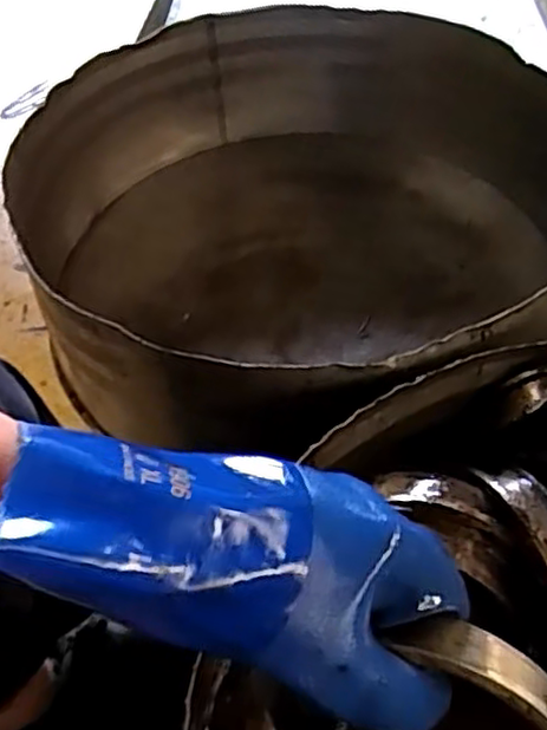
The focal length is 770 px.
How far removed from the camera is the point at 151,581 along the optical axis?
0.30m

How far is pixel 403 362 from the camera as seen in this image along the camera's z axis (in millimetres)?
555

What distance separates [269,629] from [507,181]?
756mm

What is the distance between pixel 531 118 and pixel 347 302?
307mm

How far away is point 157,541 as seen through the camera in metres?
0.30

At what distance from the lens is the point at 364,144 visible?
1055 mm

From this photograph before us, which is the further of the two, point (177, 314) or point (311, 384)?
point (177, 314)

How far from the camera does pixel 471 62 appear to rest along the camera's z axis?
877 millimetres

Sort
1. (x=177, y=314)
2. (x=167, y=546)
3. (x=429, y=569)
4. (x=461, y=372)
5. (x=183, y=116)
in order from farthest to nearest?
(x=183, y=116), (x=177, y=314), (x=461, y=372), (x=429, y=569), (x=167, y=546)

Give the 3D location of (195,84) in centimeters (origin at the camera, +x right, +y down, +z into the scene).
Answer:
(-10.0, -36.2, 97.4)

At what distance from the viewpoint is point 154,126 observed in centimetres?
99.8

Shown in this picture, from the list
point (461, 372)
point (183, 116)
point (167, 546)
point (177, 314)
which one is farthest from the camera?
point (183, 116)

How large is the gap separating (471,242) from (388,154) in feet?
0.72

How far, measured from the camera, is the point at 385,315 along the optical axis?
0.83 metres

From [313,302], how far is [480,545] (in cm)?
44.1

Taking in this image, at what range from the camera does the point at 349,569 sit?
13.05 inches

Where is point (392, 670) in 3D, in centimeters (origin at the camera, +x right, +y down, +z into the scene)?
(5.2, 12.9, 33.9)

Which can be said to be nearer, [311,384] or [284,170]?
[311,384]

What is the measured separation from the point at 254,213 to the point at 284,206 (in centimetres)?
4.2

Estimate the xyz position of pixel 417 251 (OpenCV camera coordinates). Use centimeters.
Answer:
(17.6, -13.9, 91.7)

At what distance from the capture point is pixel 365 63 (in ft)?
3.24

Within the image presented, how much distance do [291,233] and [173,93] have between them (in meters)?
0.23

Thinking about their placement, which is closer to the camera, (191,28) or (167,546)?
(167,546)
